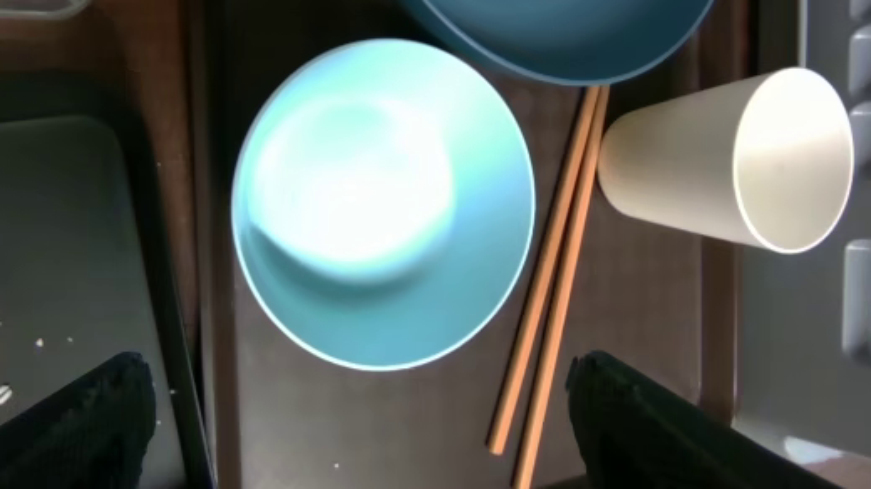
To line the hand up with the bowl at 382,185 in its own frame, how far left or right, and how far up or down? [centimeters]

1.1 centimeters to the right, then 3.3 centimeters down

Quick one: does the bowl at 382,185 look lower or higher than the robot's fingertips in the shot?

higher

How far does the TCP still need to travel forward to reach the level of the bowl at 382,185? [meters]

0.148 meters

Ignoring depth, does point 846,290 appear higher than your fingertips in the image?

yes

